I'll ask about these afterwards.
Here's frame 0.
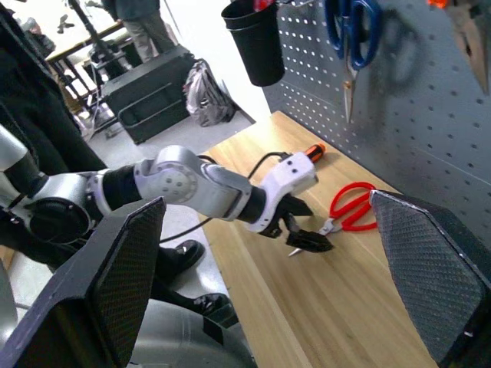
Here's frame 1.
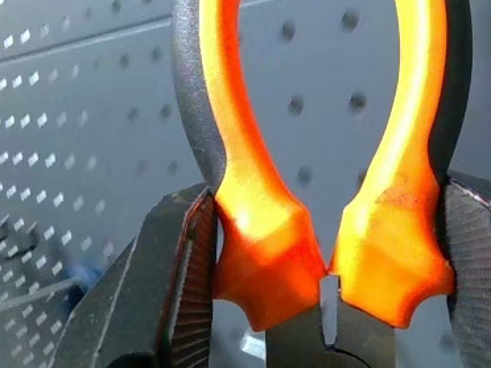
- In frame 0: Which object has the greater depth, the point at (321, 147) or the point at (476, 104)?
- The point at (321, 147)
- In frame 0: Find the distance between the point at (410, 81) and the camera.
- Roughly 33.0 centimetres
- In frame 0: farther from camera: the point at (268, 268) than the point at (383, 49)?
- Yes
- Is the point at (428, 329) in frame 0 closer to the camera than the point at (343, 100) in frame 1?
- Yes
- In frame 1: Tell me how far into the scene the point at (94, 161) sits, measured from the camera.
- Roughly 29.0 centimetres
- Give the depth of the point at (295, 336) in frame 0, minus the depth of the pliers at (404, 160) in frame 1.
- 26.5 centimetres
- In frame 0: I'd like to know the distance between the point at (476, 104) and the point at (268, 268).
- Roughly 30.2 centimetres
